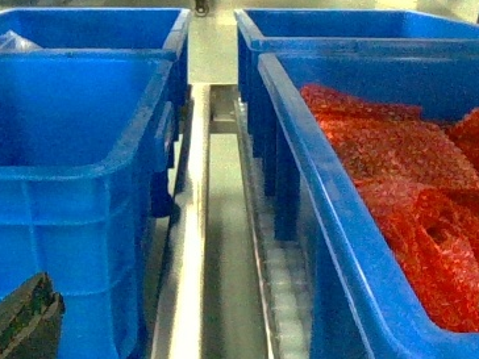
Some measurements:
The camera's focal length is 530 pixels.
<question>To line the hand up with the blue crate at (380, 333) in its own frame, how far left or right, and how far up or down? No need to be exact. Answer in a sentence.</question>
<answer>To center the blue crate at (380, 333) on the tool axis, the gripper moves 4 centimetres right and 6 centimetres down.</answer>
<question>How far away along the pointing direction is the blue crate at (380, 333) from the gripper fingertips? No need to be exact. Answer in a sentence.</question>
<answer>The forward distance from the fingertips along the approach axis to the blue crate at (380, 333) is 4 centimetres.</answer>
